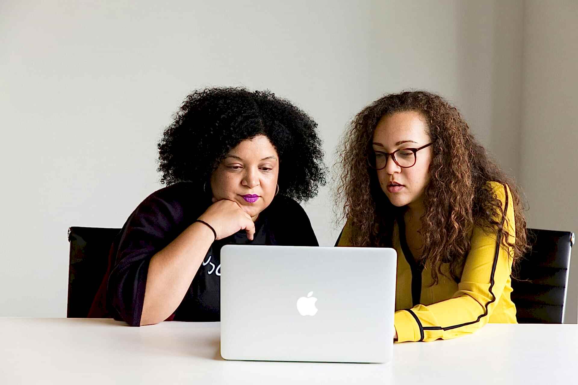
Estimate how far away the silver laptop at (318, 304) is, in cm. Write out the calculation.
Endpoints: (220, 303), (395, 305)
Real size ≈ 31.7 cm
Size in pixels = sqrt((395 - 220)^2 + (305 - 303)^2) = 175 px
Focal length ≈ 590 px
Distance from the camera = focal length * real size / size in pixels = 590 * 31.7 / 175 = 106.9 cm
